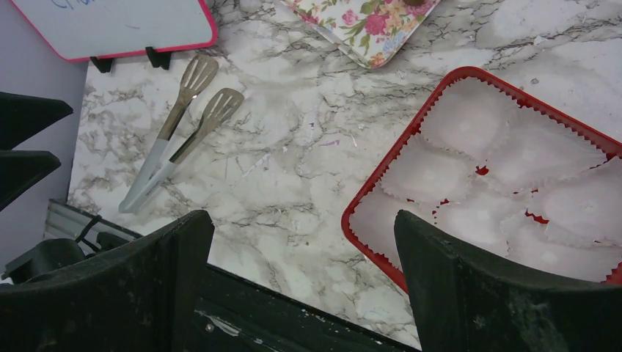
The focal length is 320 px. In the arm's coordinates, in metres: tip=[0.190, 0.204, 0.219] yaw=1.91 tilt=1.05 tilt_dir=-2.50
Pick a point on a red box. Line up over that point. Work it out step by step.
Red box: pixel (607, 144)
Spot straight below the gripper: (401, 213)
Offset right in the picture ≈ 0.160 m
Offset up in the picture ≈ 0.050 m
Picture right, in the arm's axes = (cos(yaw), sin(yaw)) = (cos(1.91), sin(1.91)) = (-0.333, 0.943)
Picture up, in the arm's axes = (-sin(yaw), cos(yaw)) = (-0.943, -0.333)
Move = offset right × picture right + offset up × picture up = 0.160 × (-0.333, 0.943) + 0.050 × (-0.943, -0.333) = (-0.100, 0.134) m
New position = tip + move = (0.190, 0.204) + (-0.100, 0.134) = (0.090, 0.338) m
Distance to move = √((-0.100)² + 0.134²) = 0.167 m
Lined up already (within 0.02 m)? 0.167 ≥ 0.02, so no
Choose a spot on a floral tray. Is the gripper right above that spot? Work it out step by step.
Floral tray: pixel (370, 27)
Spot straight below the gripper: (401, 213)
Offset right in the picture ≈ -0.024 m
Offset up in the picture ≈ 0.206 m
Picture right, in the arm's axes = (cos(yaw), sin(yaw)) = (cos(1.91), sin(1.91)) = (-0.333, 0.943)
Picture up, in the arm's axes = (-sin(yaw), cos(yaw)) = (-0.943, -0.333)
Move = offset right × picture right + offset up × picture up = -0.024 × (-0.333, 0.943) + 0.206 × (-0.943, -0.333) = (-0.186, -0.091) m
New position = tip + move = (0.190, 0.204) + (-0.186, -0.091) = (0.004, 0.113) m
Distance to move = √((-0.186)² + (-0.091)²) = 0.207 m
Lined up (within 0.02 m)? 0.207 ≥ 0.02, so no
